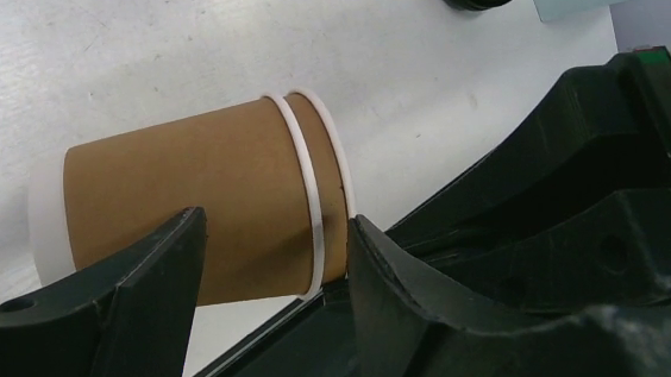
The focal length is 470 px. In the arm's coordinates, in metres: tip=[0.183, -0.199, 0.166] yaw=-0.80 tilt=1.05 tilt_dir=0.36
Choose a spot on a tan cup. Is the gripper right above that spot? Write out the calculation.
Tan cup: at (227, 162)
Going straight down, the gripper lands at: (258, 220)
Offset right in the image: about -0.008 m
Offset up in the image: about 0.019 m
Image right, in the arm's axes = (cos(yaw), sin(yaw)) = (cos(-0.80), sin(-0.80)) = (0.697, -0.717)
Image up, in the arm's axes = (-sin(yaw), cos(yaw)) = (0.717, 0.697)
Move = offset right * image right + offset up * image up = -0.008 * (0.697, -0.717) + 0.019 * (0.717, 0.697) = (0.008, 0.019) m
New position = tip + move = (0.183, -0.199) + (0.008, 0.019) = (0.191, -0.180) m
Length of the move = sqrt(0.008^2 + 0.019^2) = 0.021 m
Lined up (within 0.02 m)? 0.021 >= 0.02, so no
